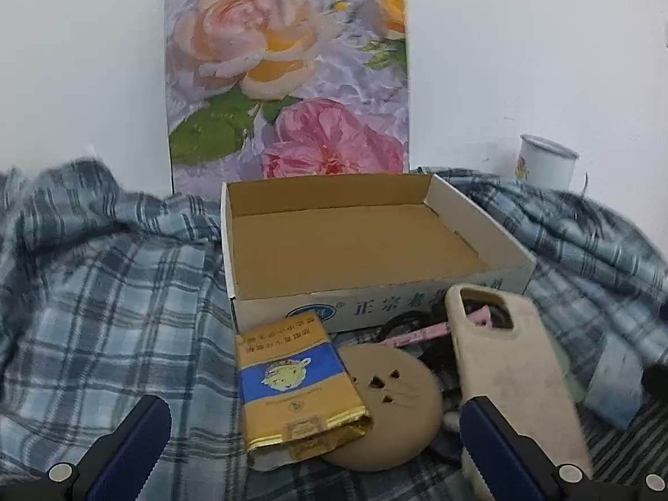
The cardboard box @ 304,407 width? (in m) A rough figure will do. I'd say 0.05 meters.
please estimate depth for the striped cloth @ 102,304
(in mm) The striped cloth @ 102,304 sits about 234 millimeters away.
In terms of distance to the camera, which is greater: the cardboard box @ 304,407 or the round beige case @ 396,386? The round beige case is further.
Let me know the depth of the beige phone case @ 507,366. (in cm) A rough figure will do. It's roughly 17 centimeters from the lens.
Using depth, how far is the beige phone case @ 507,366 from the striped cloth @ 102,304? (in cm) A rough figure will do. 28 centimeters or so.
